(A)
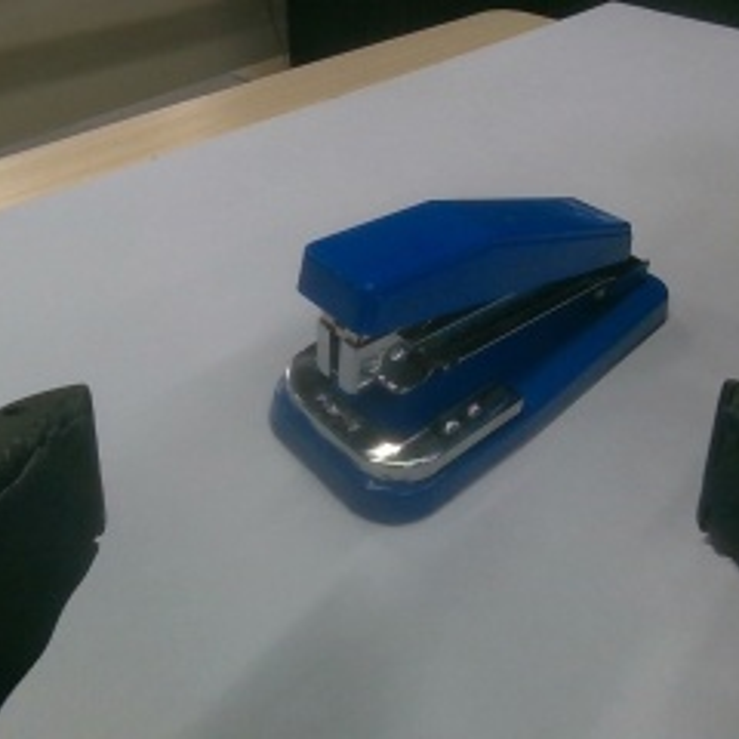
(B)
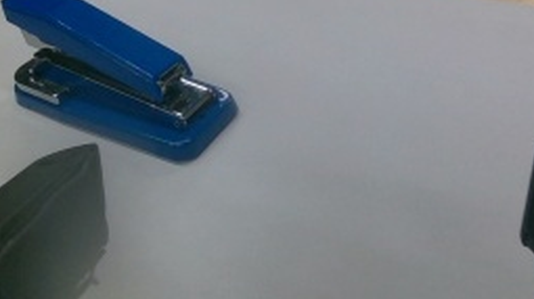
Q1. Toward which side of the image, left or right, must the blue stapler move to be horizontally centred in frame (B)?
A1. Right

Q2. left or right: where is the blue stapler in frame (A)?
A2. Right

